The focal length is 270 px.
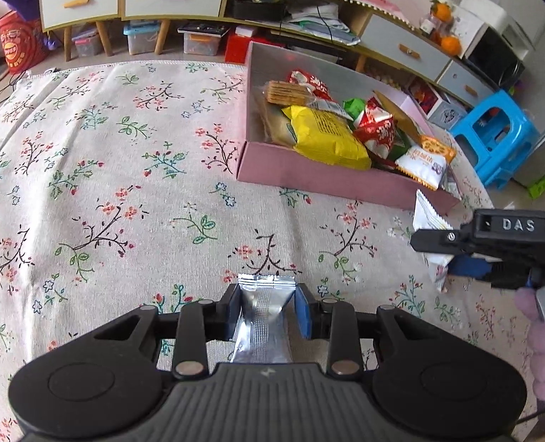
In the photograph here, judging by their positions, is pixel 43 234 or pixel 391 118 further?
pixel 391 118

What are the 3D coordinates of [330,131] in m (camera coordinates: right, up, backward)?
(0.042, 0.066, -0.182)

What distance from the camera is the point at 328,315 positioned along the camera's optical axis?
0.315ft

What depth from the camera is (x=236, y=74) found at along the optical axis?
0.296 m

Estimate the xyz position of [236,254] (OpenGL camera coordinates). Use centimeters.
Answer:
(-2.5, -2.3, -18.2)

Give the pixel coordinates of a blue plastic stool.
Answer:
(497, 134)

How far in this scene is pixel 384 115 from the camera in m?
0.216

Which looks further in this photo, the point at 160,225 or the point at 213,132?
the point at 213,132

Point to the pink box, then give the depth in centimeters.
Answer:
[304,173], 21.0 centimeters

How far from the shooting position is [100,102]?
0.221 m

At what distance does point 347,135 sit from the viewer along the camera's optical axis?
0.186 m

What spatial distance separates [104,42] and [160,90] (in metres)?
0.932

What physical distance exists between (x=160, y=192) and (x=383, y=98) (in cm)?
25.6

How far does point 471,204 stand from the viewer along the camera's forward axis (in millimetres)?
321

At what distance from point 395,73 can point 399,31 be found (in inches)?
18.86

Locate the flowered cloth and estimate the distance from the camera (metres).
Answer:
[126,165], 0.193 metres

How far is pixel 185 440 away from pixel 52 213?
0.660 ft

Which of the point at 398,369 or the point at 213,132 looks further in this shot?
the point at 213,132

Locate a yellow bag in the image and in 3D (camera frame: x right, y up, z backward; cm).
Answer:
[325,137], at (3.7, 5.8, -17.5)

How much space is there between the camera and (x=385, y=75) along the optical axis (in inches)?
45.72

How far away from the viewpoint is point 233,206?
0.202m

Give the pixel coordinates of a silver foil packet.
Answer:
(265,318)
